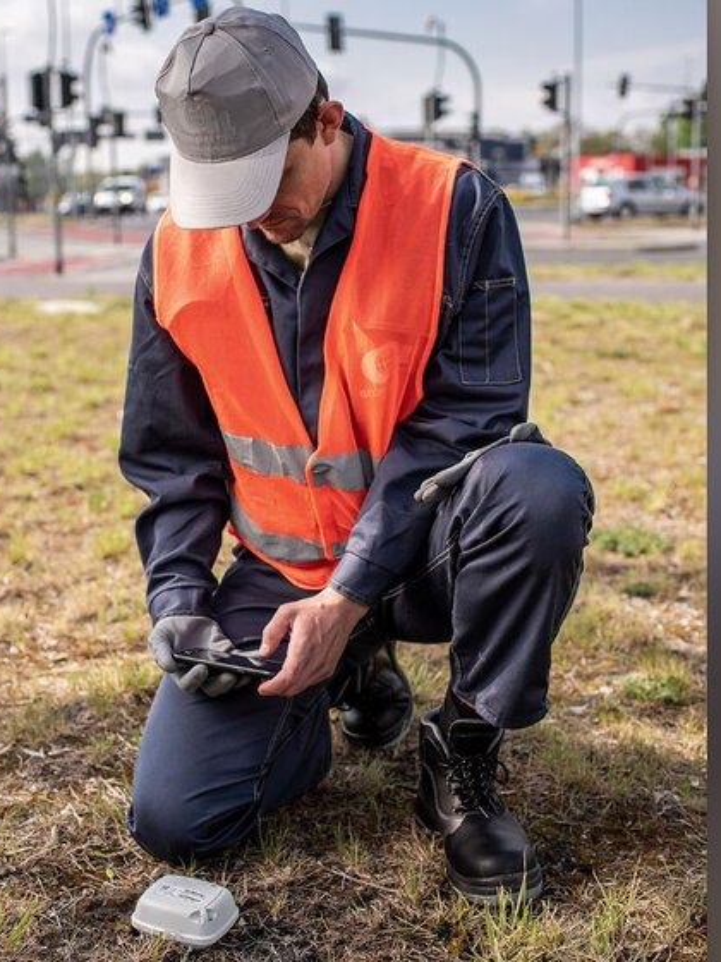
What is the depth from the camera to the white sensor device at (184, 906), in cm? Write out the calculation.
Edges: (139, 896), (236, 922)
Real size across the view ≈ 16.4 cm
Apparent size = √((236 - 139)² + (922 - 896)²) = 100 px
Focal length ≈ 1260 px
Distance from the camera = focal length · real size / apparent size = 1260 · 16.4 / 100 = 206.6 cm
